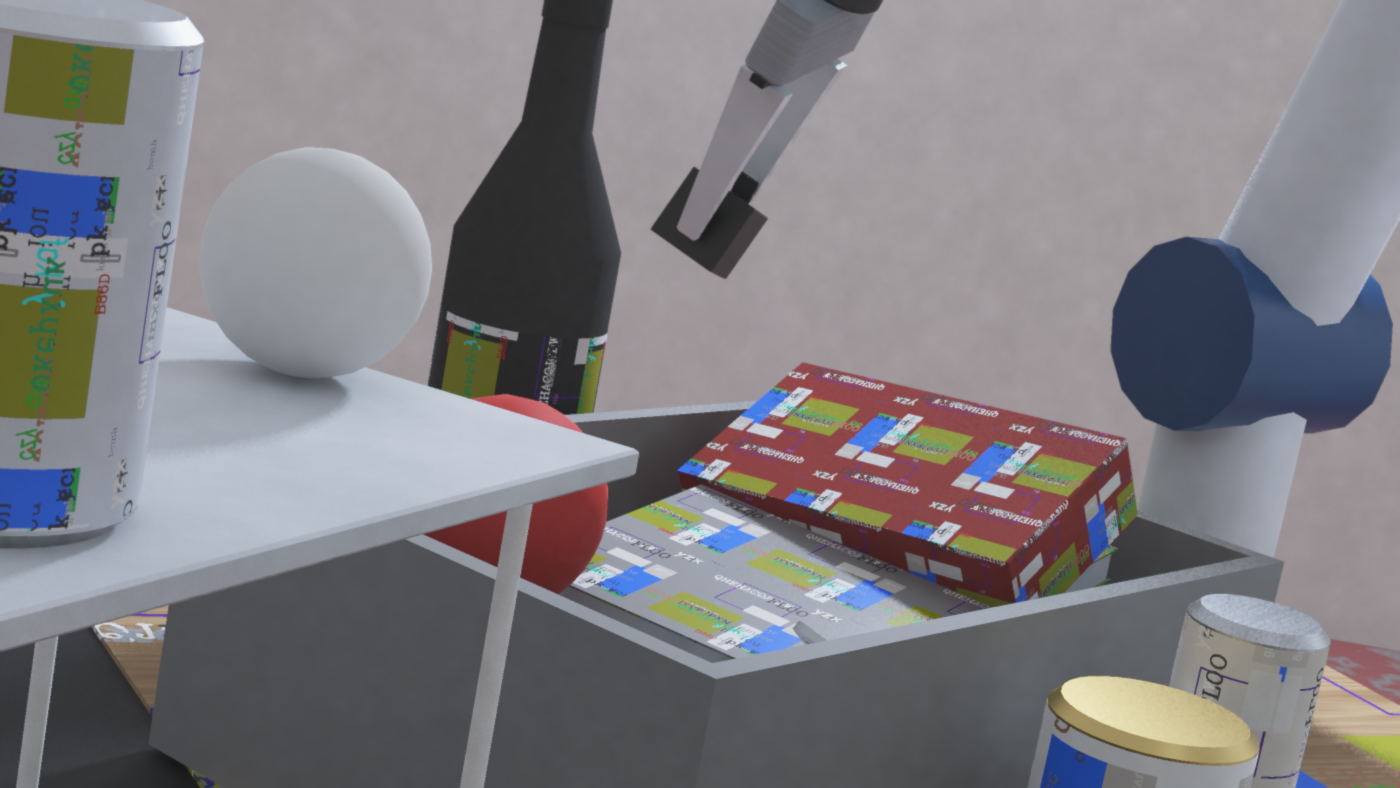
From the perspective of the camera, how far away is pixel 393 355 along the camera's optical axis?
385.4 centimetres

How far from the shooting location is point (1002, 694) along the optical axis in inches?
36.24

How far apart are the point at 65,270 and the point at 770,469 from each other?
1.973ft

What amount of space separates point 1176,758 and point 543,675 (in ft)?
0.69

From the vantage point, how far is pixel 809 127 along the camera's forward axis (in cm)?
378.9

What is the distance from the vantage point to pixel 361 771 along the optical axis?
0.89m

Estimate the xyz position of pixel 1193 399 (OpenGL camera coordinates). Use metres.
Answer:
(0.238, -0.003, -1.216)

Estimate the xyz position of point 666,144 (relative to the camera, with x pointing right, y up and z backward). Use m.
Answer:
(-0.050, 0.375, -3.792)

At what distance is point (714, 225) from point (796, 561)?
0.59 metres

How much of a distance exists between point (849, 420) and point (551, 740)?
31.3cm

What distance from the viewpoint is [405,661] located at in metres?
0.87

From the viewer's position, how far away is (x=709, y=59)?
148.25 inches

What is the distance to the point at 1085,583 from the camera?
1076 mm

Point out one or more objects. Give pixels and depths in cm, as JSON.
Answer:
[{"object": "block", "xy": [718, 232], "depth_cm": 159.2}]

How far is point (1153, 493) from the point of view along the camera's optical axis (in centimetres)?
125.7

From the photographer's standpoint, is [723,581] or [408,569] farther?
[723,581]

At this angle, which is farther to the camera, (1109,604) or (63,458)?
(1109,604)

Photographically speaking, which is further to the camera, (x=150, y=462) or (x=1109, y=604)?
(x=1109, y=604)
